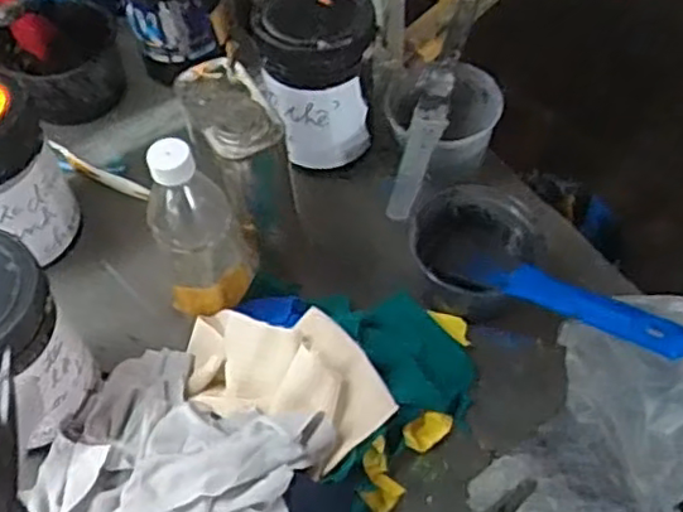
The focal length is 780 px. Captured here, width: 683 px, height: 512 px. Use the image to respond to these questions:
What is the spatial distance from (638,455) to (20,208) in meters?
0.532

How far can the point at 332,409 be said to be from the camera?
594 millimetres

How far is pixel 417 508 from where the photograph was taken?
601 mm

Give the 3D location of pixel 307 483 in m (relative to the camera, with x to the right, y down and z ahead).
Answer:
(-0.025, 0.168, 0.576)

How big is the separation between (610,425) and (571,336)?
0.095 metres

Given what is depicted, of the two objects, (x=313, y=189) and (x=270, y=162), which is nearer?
(x=270, y=162)

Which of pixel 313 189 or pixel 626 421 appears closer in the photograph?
pixel 626 421

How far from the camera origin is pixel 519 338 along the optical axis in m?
0.673

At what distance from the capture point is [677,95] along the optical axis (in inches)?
71.68

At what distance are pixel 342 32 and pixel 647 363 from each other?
363 millimetres

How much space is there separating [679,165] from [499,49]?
0.732 metres

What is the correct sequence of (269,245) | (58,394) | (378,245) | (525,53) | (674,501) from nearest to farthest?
(674,501) → (58,394) → (269,245) → (378,245) → (525,53)

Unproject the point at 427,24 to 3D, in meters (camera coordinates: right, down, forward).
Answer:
(0.119, -0.320, 1.073)

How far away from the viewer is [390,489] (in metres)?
0.599

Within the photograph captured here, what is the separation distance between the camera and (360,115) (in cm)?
72.7

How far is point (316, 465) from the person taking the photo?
578 mm

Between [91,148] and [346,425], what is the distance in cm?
42.0

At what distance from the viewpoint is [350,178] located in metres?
0.779

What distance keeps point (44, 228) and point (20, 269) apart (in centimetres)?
17.2

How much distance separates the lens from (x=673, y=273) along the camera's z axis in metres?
1.723

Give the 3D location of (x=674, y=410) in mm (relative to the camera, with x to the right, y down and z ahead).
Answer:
(241, 112, 554)

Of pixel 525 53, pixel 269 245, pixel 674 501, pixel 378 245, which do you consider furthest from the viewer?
pixel 525 53

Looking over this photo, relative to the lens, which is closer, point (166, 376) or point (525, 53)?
point (166, 376)
